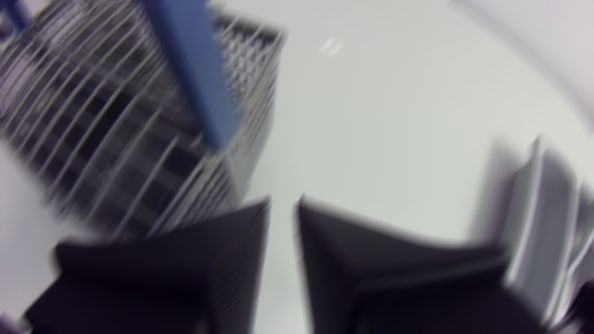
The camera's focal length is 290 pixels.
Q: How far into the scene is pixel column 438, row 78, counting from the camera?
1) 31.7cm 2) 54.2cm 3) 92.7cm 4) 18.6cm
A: 1
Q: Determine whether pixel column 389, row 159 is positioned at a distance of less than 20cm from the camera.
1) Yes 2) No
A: 2
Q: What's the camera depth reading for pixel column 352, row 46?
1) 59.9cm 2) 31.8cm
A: 2
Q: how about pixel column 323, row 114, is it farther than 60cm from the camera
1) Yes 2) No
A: 2
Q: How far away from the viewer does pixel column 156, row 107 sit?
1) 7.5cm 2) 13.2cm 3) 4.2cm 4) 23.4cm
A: 2
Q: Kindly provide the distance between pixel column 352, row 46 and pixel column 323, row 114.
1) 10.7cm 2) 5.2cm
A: 1
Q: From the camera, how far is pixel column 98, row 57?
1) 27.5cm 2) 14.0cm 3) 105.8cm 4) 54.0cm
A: 2
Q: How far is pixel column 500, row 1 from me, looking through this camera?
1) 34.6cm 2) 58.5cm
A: 1
